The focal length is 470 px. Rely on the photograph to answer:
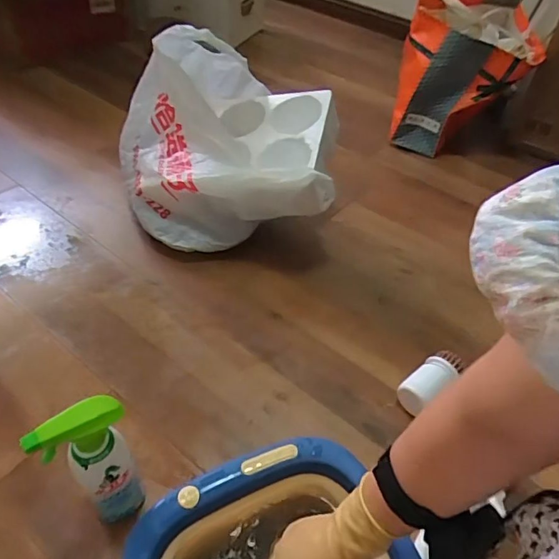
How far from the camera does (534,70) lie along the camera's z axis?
3.791 ft

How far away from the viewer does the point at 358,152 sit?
4.097 feet

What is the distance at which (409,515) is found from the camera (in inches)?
15.52

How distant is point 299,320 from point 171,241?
0.30m

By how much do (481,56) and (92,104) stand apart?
1.05 m

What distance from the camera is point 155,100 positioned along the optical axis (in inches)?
39.77

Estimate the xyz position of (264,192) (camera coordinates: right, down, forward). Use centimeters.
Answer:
(-2.8, -15.9, 86.7)

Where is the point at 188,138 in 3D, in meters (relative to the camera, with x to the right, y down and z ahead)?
(-0.180, -0.279, 0.930)

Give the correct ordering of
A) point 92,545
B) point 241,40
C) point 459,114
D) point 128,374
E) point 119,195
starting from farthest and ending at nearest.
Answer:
point 241,40 → point 459,114 → point 119,195 → point 128,374 → point 92,545

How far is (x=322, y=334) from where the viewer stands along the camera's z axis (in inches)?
33.24

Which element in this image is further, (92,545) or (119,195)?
(119,195)

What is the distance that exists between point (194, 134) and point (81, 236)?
1.048 feet

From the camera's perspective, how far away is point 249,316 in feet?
2.82

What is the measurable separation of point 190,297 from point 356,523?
535 mm

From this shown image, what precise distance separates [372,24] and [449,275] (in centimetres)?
145.5

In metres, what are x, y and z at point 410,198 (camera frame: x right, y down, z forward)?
(0.324, -0.200, 1.162)

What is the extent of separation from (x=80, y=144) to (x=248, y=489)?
106.0cm

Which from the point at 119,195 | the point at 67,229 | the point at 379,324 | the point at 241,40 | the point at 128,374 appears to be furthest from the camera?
the point at 241,40

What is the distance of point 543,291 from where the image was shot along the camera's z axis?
210mm

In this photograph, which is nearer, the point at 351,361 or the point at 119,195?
the point at 351,361

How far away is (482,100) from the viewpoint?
4.032 ft

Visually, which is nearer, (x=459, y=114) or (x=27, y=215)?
(x=27, y=215)

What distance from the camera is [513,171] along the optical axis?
140.8 cm
